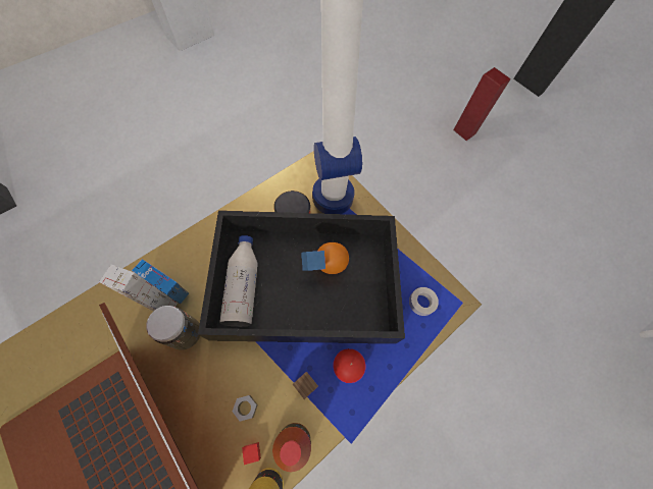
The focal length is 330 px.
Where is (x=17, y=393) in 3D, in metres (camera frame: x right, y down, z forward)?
(-0.574, 0.278, 0.621)

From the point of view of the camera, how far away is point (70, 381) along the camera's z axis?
2.048 ft

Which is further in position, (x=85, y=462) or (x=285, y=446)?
(x=85, y=462)

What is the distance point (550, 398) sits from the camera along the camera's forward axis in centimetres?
132.3

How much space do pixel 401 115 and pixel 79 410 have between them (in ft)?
6.18

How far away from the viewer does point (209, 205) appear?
1612 millimetres

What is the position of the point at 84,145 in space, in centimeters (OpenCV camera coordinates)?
(-125.0, -51.3, 172.3)

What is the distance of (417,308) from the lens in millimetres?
702

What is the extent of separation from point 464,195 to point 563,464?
3.859 feet

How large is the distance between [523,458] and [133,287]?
4.739ft

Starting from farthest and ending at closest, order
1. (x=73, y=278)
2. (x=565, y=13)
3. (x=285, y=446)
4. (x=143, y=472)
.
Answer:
(x=565, y=13), (x=73, y=278), (x=143, y=472), (x=285, y=446)

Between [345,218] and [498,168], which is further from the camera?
[498,168]

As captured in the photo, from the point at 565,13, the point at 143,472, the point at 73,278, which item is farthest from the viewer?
the point at 565,13

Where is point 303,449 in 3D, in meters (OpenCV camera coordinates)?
(-0.035, 0.310, 0.503)

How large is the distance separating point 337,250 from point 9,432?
667 mm

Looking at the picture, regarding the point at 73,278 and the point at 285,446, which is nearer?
the point at 285,446

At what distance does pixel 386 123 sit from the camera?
188.0 cm

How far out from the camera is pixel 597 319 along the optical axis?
1.47 meters

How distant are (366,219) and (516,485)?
3.919 feet

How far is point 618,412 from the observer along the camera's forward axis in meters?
1.31

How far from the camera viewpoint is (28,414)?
0.60 meters

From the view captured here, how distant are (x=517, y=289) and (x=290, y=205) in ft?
4.04

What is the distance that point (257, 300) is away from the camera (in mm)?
710
